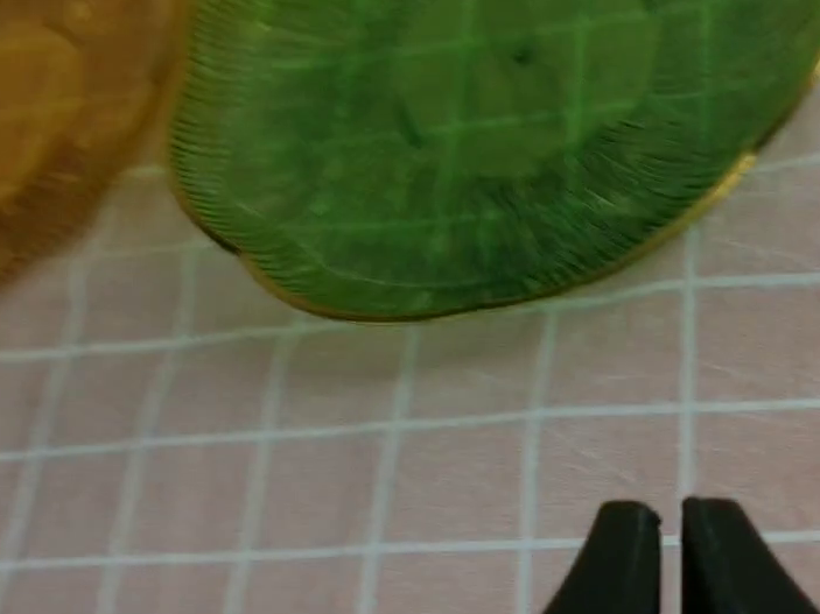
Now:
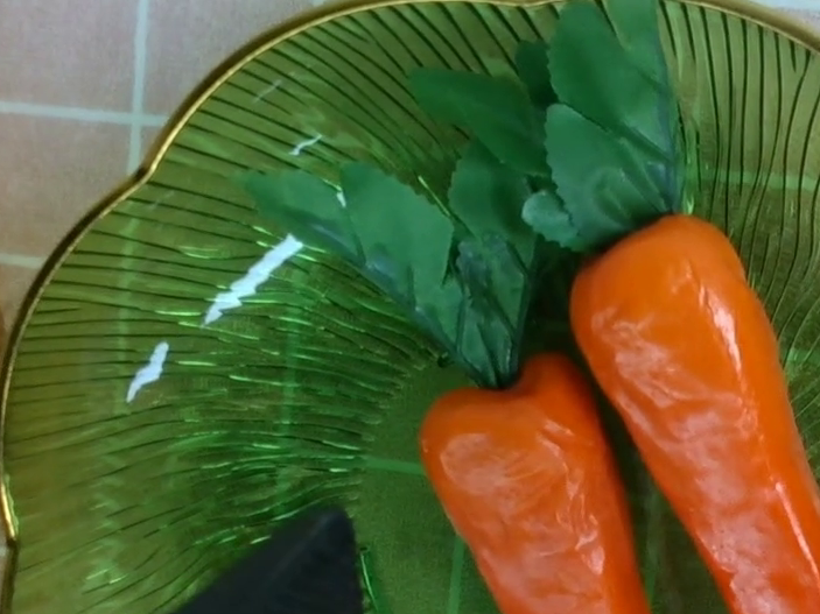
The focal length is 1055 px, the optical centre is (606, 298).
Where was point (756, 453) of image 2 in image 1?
out of view
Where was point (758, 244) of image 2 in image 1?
out of view
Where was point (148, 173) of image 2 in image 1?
out of view
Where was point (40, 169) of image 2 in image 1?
out of view
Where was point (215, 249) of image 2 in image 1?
out of view
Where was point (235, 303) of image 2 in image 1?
out of view
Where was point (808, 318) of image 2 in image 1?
out of view
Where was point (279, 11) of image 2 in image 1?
out of view
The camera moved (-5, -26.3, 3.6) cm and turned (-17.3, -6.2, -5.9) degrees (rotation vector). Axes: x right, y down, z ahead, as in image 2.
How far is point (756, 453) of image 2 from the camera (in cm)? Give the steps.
Match in image 1: out of view, so can't triangulate
Depth by eye ≈ 20.2 cm
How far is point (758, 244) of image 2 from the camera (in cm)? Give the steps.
Match in image 1: out of view, so can't triangulate
Depth by eye ≈ 23.0 cm
